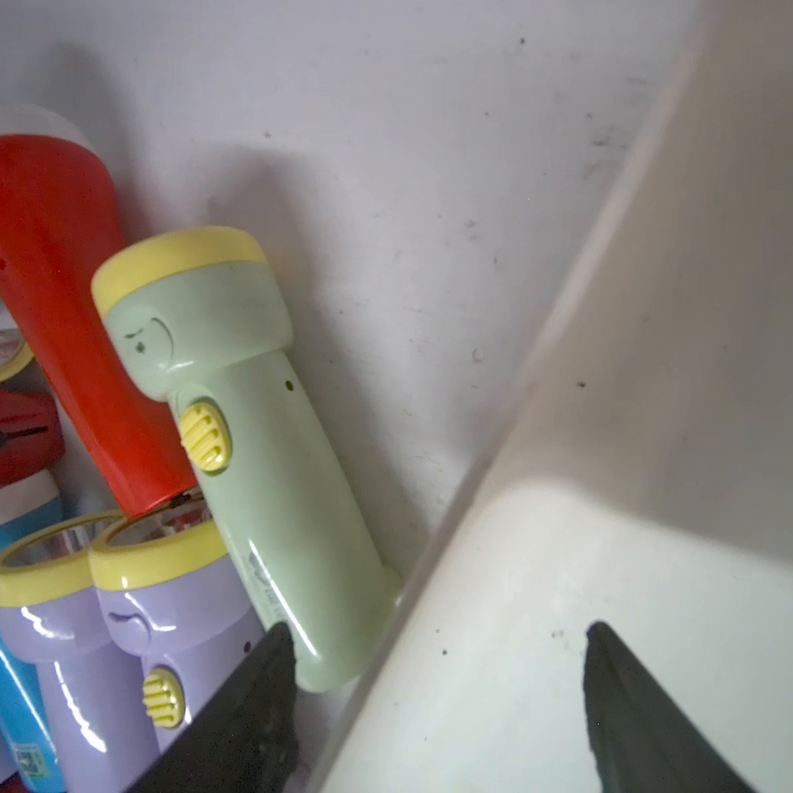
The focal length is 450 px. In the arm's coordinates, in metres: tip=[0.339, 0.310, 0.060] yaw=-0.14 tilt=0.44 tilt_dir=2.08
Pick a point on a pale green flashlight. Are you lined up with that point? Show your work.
Pale green flashlight: at (250, 454)
Spot straight below the gripper: (486, 547)
Offset right in the image ≈ -0.056 m
Offset up in the image ≈ 0.032 m
Image right, in the arm's axes = (cos(yaw), sin(yaw)) = (cos(-0.14), sin(-0.14)) = (0.990, -0.140)
Image up, in the arm's axes = (-sin(yaw), cos(yaw)) = (0.140, 0.990)
Move = offset right × image right + offset up × image up = -0.056 × (0.990, -0.140) + 0.032 × (0.140, 0.990) = (-0.051, 0.040) m
Target = tip + move = (0.339, 0.310) + (-0.051, 0.040) = (0.288, 0.350) m
Length of the move = √((-0.051)² + 0.040²) = 0.065 m
Lined up (within 0.02 m)? 0.065 ≥ 0.02, so no
